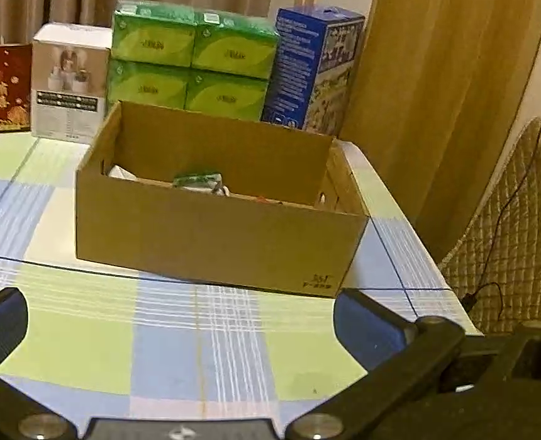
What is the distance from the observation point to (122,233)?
1.743 ft

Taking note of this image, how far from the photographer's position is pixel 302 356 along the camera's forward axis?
1.716 ft

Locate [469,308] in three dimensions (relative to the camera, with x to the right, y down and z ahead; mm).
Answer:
(460, 204, 994)

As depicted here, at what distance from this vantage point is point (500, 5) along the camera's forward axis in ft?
3.062

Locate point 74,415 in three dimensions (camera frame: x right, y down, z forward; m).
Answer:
(-0.173, 0.187, 0.383)

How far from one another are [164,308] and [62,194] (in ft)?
0.862

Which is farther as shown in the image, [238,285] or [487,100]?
[487,100]

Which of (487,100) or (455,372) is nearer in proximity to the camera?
(455,372)

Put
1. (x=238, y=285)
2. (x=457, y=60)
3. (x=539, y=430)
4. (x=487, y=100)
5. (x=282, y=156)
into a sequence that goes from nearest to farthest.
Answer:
(x=539, y=430) < (x=238, y=285) < (x=282, y=156) < (x=457, y=60) < (x=487, y=100)

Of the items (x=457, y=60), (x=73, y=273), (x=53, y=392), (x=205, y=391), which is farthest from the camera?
(x=457, y=60)

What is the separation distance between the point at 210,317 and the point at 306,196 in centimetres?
30.5

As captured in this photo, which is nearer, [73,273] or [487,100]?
[73,273]

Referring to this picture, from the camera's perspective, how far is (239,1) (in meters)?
1.619

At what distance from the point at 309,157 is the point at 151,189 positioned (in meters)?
0.306

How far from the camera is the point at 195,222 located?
526 millimetres

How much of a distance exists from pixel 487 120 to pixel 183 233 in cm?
92.5

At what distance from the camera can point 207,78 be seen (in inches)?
29.61

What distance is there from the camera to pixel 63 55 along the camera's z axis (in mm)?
678

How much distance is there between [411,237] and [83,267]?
52.7 cm

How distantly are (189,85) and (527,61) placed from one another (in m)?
0.878

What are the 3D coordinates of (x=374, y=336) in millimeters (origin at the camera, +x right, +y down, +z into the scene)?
(26, 29, 112)

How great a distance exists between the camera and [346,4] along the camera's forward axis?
987 millimetres

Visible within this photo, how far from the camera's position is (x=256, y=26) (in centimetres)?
72.5
